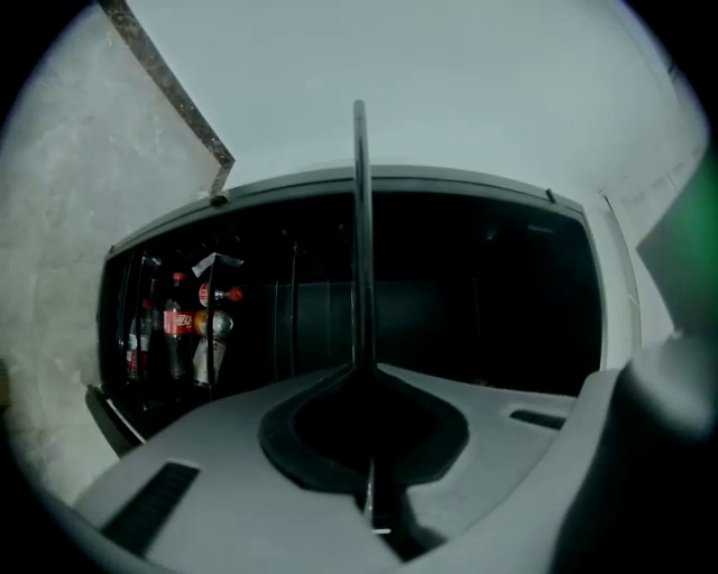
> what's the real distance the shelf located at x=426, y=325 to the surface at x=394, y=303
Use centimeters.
10.0 cm
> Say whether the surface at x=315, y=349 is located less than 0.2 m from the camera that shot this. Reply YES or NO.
NO
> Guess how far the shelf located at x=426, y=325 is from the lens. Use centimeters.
40.0 cm
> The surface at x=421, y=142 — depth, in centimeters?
55.2 cm
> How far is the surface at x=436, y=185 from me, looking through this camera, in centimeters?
13.3 cm
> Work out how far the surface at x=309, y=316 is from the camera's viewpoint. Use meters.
0.406 m
